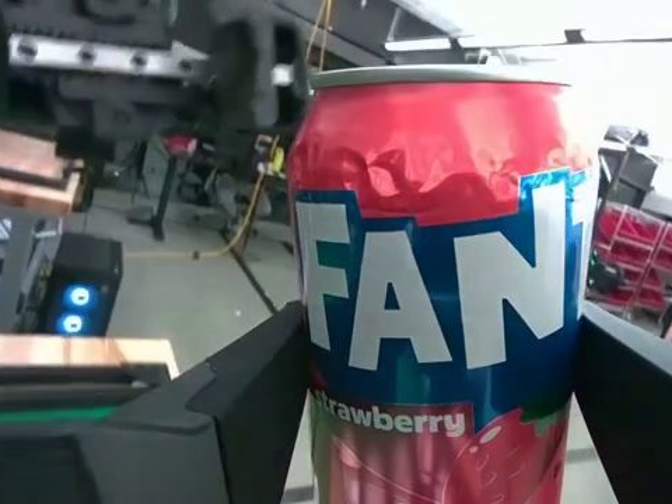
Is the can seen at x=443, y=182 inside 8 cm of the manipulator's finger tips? Yes
